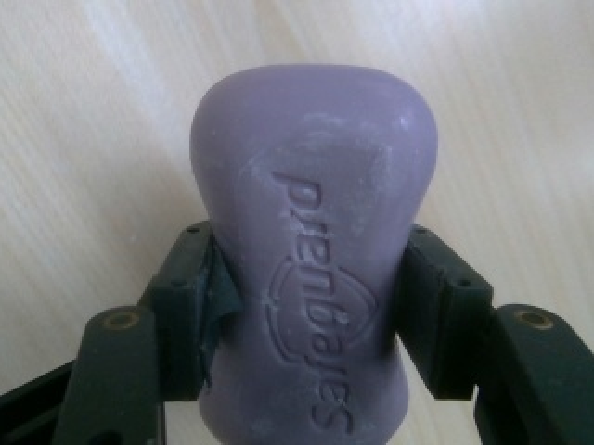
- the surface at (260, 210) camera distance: 7.0 centimetres
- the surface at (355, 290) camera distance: 7.6 centimetres
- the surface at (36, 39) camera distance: 11.7 centimetres
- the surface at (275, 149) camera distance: 6.7 centimetres
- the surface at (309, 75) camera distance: 7.2 centimetres
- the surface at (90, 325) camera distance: 6.1 centimetres
